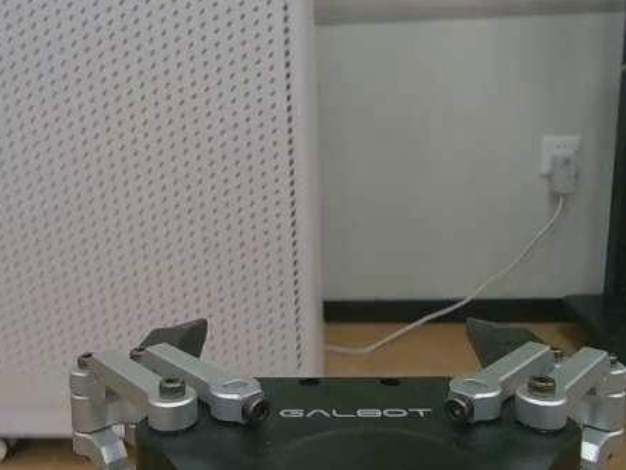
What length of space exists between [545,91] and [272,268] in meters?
0.781

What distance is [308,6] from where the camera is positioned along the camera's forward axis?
68.9 centimetres

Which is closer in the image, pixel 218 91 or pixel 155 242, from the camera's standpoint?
pixel 218 91

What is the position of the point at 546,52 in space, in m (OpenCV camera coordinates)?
(0.499, -0.389, 1.154)

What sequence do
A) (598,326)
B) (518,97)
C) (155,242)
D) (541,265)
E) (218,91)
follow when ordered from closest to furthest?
1. (218,91)
2. (155,242)
3. (598,326)
4. (518,97)
5. (541,265)

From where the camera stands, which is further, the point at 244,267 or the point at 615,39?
the point at 615,39

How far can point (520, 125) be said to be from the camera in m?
1.198

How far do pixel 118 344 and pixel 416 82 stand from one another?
0.804 meters

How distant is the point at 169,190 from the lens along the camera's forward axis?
737 mm

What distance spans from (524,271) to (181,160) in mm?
887

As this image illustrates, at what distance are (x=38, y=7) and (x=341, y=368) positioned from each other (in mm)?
828

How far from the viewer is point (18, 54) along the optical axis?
70.0 cm

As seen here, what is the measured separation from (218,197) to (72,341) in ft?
1.019

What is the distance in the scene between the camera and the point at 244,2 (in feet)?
2.196

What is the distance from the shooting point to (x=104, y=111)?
71.4 centimetres

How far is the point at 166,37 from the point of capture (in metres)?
0.685

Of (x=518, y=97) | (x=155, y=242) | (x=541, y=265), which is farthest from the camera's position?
(x=541, y=265)

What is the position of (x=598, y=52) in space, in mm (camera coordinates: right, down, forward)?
(607, -388, 1148)

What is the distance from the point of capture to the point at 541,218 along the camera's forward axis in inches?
49.21

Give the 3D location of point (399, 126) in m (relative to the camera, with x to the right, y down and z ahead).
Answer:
(0.192, -0.241, 1.217)

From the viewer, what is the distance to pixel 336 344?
1.236m

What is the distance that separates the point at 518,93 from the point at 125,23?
2.780 feet
